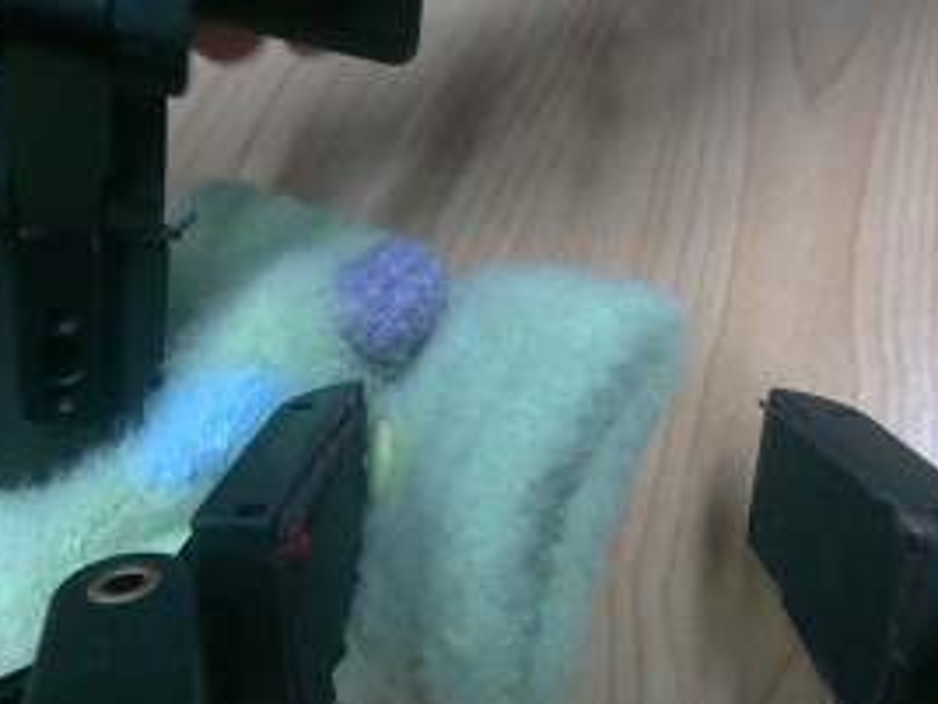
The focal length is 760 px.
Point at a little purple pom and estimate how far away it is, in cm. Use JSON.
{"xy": [390, 295], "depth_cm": 9.8}
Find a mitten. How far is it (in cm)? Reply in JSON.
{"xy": [488, 460], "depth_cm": 8.7}
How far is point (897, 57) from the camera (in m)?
0.15
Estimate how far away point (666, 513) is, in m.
0.12
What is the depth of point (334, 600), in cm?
7.7
